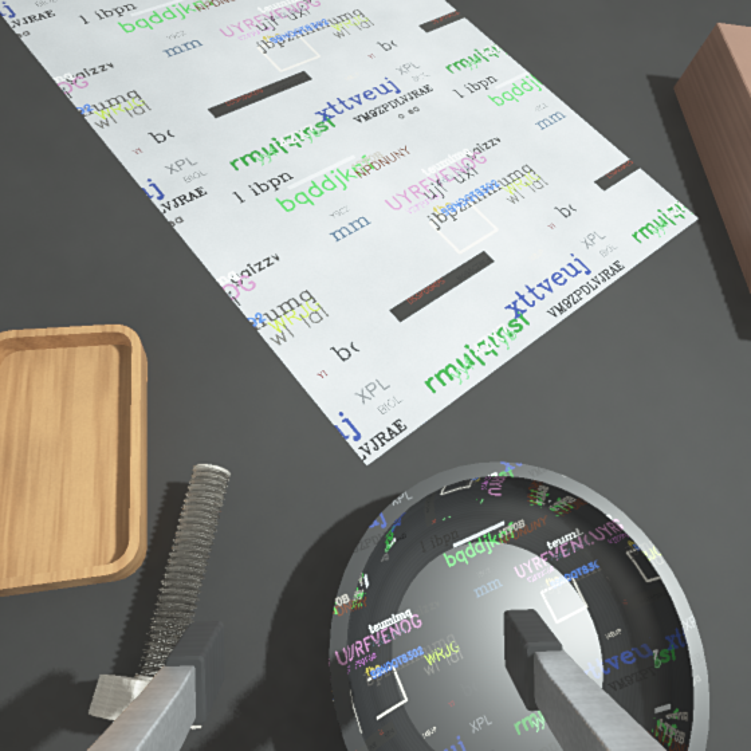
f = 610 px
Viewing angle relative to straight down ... 28 degrees
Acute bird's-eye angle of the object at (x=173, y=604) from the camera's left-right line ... 83 degrees
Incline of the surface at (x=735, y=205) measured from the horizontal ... 90 degrees
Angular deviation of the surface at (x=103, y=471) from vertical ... 90 degrees
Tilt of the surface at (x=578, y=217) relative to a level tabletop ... 0 degrees
